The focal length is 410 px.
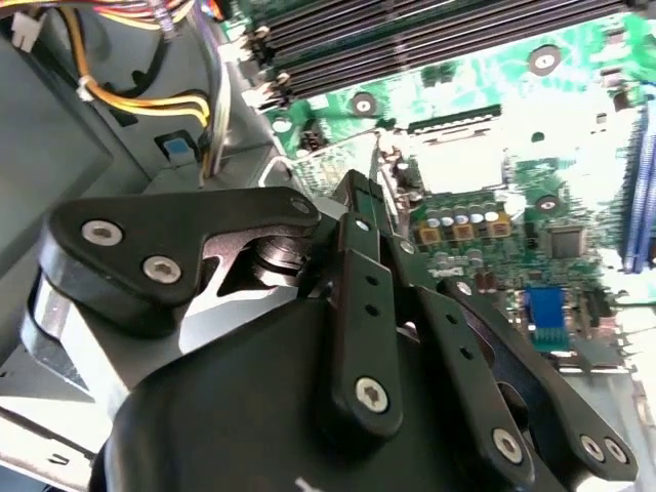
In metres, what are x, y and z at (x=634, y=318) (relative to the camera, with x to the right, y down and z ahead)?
(0.187, 0.046, 0.244)

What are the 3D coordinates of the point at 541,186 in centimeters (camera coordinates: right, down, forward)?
(10.7, -2.8, 20.0)

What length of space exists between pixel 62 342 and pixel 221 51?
131 mm

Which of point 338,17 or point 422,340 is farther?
point 338,17

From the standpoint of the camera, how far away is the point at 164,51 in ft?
0.660

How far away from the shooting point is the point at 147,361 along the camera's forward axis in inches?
2.80

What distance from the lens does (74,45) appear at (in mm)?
163

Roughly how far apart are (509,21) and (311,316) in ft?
0.441

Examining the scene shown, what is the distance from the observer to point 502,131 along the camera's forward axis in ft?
0.597

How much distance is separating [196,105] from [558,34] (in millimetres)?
148

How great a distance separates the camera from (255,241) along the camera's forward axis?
11.2 centimetres

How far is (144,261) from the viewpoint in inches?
2.95

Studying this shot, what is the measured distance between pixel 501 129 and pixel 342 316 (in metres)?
0.142

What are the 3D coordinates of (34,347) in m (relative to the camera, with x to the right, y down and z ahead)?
(-0.062, 0.022, 0.086)

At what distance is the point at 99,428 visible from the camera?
156 mm

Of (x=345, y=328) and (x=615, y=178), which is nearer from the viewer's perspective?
(x=345, y=328)

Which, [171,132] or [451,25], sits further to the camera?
[171,132]

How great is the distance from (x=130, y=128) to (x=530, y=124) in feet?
0.714

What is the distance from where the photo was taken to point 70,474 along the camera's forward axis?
0.638ft

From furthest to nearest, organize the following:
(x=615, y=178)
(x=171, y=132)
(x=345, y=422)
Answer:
(x=171, y=132), (x=615, y=178), (x=345, y=422)

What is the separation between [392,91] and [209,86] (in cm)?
8.4

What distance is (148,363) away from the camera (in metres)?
0.071

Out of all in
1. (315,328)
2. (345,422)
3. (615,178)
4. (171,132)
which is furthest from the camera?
(171,132)
